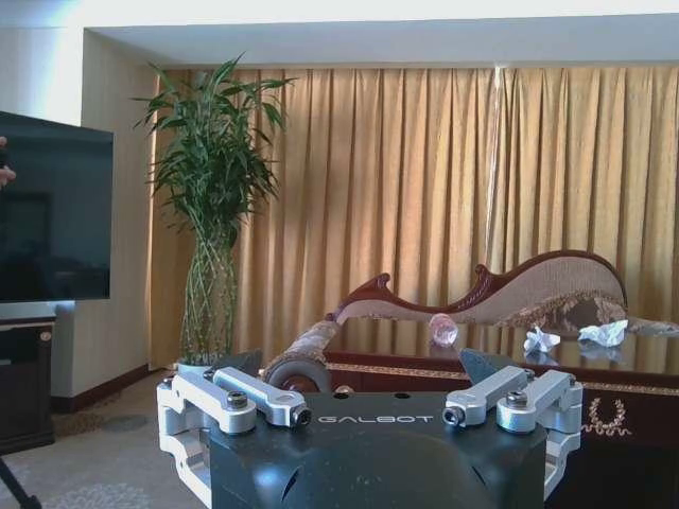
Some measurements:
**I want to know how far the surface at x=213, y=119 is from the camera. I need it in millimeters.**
Around 2486 mm.

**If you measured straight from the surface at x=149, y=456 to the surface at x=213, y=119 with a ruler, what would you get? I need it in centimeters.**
Looks like 186.9 cm.

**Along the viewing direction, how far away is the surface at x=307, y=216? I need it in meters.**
Estimated at 3.088 m.

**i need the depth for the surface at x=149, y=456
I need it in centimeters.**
Approximately 202.3 cm.

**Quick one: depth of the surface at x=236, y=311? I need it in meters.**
Around 3.108 m.

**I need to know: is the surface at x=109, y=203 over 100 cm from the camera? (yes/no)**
yes

